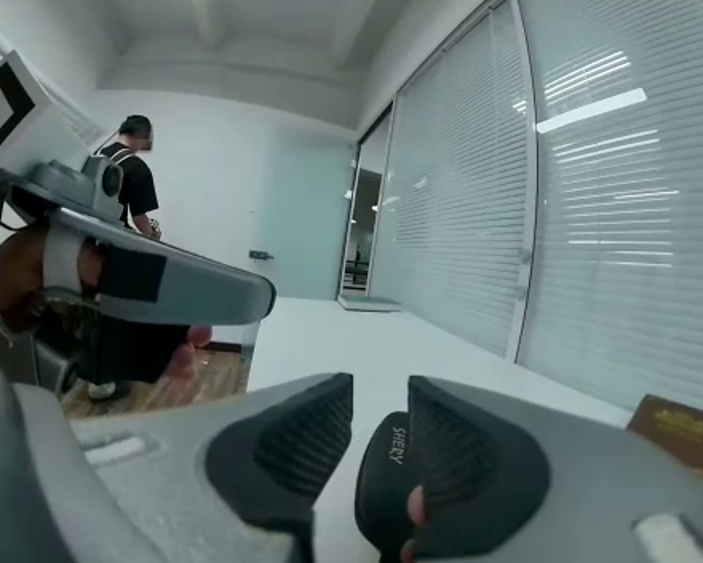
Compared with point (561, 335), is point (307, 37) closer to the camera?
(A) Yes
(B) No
B

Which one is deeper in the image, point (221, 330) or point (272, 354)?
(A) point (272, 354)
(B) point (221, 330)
B

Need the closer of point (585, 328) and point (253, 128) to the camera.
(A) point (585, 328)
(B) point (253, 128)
A

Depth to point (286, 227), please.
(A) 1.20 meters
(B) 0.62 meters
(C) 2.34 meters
C

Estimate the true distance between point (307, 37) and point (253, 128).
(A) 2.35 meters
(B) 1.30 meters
B

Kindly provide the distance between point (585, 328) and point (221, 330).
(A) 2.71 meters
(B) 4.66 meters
A

